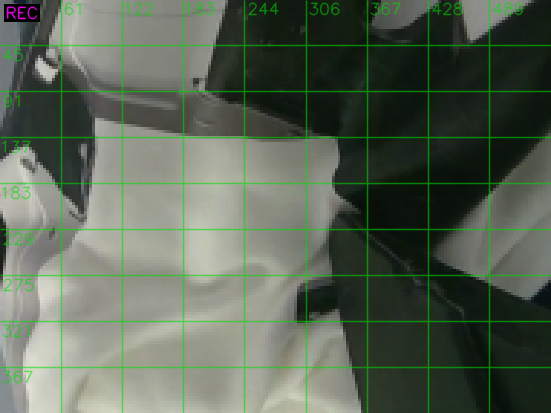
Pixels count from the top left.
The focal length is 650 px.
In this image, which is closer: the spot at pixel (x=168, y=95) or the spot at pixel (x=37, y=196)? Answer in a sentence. Comparing the spot at pixel (x=168, y=95) and the spot at pixel (x=37, y=196), the smaller distance from the camera belongs to the spot at pixel (x=168, y=95).
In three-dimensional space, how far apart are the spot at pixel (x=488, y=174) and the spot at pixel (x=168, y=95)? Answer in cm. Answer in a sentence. The vector from the spot at pixel (x=488, y=174) to the spot at pixel (x=168, y=95) has a length of 6.5 cm.
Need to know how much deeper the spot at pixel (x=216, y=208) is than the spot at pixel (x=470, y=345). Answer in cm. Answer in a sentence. The distance from the camera to the spot at pixel (x=216, y=208) exceeds that to the spot at pixel (x=470, y=345) by 5.5 cm.
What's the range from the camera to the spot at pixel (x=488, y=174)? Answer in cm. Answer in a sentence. The spot at pixel (x=488, y=174) lies at roughly 11.3 cm from the camera.
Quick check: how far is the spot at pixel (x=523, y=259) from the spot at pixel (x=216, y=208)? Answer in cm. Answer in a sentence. A string stretched from the spot at pixel (x=523, y=259) to the spot at pixel (x=216, y=208) would measure 5.9 cm.
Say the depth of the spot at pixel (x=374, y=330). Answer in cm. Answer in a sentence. The camera is separated from the spot at pixel (x=374, y=330) by 12.0 cm.
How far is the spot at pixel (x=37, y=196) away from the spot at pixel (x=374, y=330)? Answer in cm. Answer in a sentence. The spot at pixel (x=37, y=196) and the spot at pixel (x=374, y=330) sit about 10.3 cm from each other.
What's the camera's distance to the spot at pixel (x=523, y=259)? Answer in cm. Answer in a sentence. The z-distance from the camera to the spot at pixel (x=523, y=259) is 12.4 cm.
